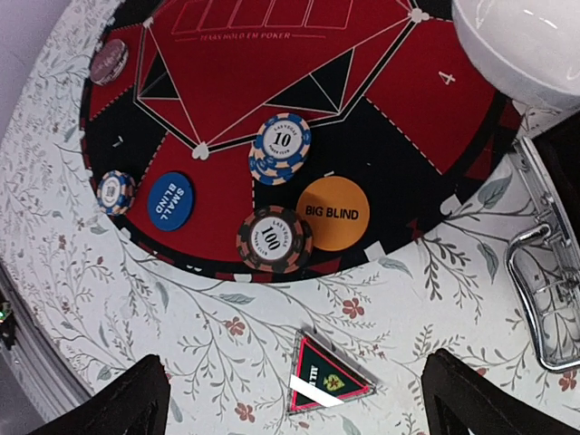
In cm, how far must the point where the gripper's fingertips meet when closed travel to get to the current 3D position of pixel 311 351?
11.0

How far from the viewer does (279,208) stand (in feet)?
0.609

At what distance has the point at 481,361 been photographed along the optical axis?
0.537 feet

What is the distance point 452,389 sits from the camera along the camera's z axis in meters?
0.075

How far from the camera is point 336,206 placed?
198 millimetres

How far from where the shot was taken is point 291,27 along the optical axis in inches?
8.93

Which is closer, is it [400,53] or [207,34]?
[400,53]

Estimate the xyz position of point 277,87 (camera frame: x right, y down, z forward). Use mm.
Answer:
(-11, -99, 224)

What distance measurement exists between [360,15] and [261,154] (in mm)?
141

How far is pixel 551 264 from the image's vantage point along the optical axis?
0.154 meters

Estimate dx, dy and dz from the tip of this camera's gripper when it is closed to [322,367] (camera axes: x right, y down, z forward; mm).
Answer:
(19, 50, 99)

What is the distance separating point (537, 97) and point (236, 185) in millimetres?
207

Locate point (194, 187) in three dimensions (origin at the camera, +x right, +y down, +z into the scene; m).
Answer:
(-0.077, -0.023, 0.237)

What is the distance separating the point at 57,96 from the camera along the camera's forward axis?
33.8 cm

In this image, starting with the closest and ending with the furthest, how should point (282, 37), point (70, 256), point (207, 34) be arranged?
1. point (282, 37)
2. point (207, 34)
3. point (70, 256)

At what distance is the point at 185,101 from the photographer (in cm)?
25.1

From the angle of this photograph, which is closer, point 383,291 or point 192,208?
point 383,291

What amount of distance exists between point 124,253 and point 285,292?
0.160 meters

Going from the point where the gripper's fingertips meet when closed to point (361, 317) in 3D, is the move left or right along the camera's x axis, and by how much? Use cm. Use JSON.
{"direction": "right", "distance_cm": 4.4}

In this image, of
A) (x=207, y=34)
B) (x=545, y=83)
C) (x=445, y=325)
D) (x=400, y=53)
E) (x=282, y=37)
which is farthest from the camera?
(x=207, y=34)

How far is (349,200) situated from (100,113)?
0.290 metres

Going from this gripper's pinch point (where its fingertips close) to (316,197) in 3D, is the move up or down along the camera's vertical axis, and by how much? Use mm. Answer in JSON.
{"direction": "up", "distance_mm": 65}

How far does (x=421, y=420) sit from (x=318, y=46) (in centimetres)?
28.7

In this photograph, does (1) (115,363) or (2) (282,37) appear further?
(1) (115,363)

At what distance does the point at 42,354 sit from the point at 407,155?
494 mm

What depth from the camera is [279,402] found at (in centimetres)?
20.2

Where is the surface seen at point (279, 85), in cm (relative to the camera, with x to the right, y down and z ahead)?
(-0.9, -10.0, 22.4)
